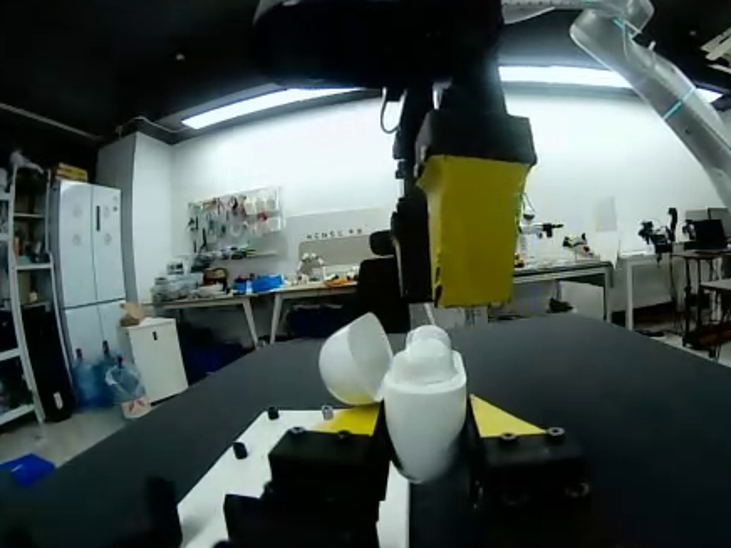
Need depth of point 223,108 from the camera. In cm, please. 290.1cm
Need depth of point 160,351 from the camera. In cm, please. 241.6cm
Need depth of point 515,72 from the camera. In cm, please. 254.0cm
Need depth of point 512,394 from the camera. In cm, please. 33.6cm
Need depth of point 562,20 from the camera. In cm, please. 236.3cm
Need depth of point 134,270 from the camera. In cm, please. 301.4cm
